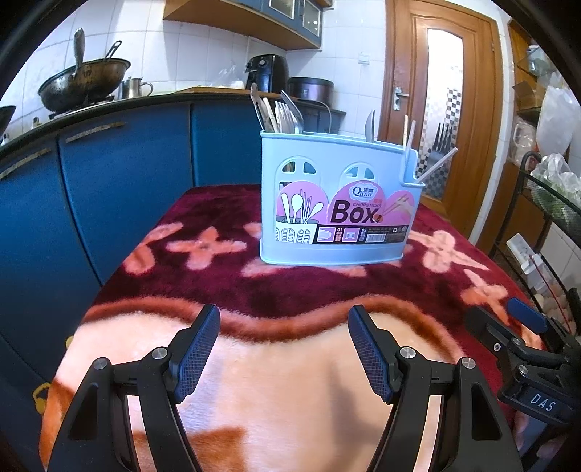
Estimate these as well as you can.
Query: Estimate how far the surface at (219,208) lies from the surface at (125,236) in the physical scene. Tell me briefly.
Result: Straight line: 32.9 cm.
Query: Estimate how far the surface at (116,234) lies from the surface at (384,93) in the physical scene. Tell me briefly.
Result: Straight line: 164.8 cm.
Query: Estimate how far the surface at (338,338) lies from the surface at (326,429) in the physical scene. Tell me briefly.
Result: Straight line: 7.4 cm.
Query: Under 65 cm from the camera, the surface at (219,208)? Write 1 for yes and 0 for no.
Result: 1
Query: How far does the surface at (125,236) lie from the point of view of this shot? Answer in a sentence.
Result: I'd estimate 48.4 cm.
